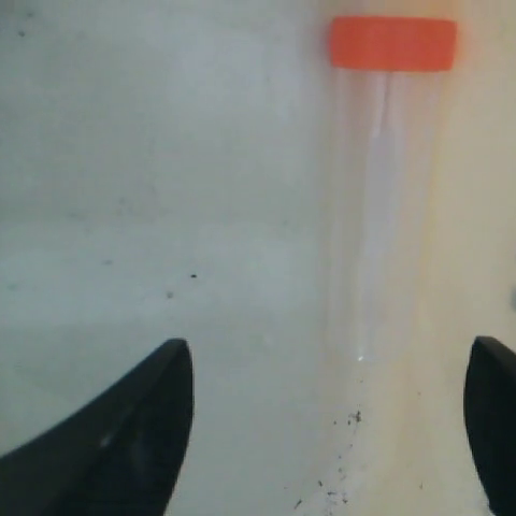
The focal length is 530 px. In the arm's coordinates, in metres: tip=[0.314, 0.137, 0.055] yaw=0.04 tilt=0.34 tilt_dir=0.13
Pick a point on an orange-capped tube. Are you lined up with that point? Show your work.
Orange-capped tube: at (391, 61)
Spot straight below the gripper: (270, 278)
Error right in the image ≈ 0.029 m
Error up in the image ≈ 0.067 m
Image right, in the arm's axes = (cos(yaw), sin(yaw)) = (cos(0.04), sin(0.04)) = (0.999, 0.040)
Image up, in the arm's axes = (-sin(yaw), cos(yaw)) = (-0.040, 0.999)
Move = error right × image right + error up × image up = 0.029 × (0.999, 0.040) + 0.067 × (-0.040, 0.999) = (0.026, 0.068) m
Goal = tip + move = (0.314, 0.137) + (0.026, 0.068) = (0.340, 0.205) m
Length of the move = √(0.026² + 0.068²) = 0.073 m
Lined up (within 0.02 m)? 0.073 ≥ 0.02, so no
